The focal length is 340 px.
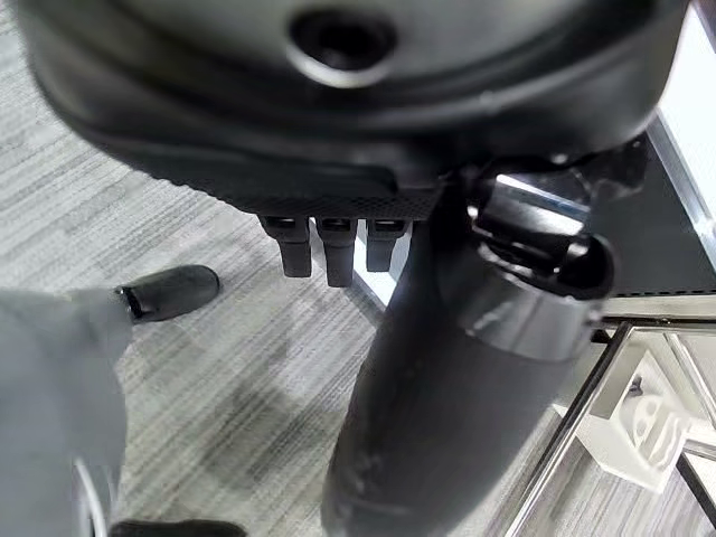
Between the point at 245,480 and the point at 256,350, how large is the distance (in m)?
0.214

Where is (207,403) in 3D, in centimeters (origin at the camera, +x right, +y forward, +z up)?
(-27.2, 55.2, -19.9)

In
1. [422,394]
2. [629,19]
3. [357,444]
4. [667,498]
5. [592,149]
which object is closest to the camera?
[629,19]

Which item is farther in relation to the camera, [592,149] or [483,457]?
[483,457]

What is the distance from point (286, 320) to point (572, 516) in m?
0.844

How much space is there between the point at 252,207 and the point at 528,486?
65.6 centimetres

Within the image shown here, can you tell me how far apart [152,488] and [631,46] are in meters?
0.697

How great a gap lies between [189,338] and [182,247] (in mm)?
147

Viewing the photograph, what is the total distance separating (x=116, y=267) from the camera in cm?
52.1

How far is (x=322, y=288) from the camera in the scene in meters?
0.624

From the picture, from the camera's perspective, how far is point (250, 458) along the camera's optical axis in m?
0.571

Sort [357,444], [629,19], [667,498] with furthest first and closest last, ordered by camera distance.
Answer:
[667,498] > [357,444] > [629,19]

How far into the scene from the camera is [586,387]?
1.984 feet

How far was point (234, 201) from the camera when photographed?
0.267ft

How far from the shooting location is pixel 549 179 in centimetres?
7.0

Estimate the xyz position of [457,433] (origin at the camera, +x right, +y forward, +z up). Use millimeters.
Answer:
(23, 93, -42)

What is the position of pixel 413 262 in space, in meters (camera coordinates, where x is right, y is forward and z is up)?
(0.011, 0.094, 0.005)

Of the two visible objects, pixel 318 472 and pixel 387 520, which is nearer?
pixel 387 520

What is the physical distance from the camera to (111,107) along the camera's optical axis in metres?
0.053

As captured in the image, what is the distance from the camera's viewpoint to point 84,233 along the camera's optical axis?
0.511 meters

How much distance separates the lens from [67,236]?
504mm

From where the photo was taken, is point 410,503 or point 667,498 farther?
point 667,498
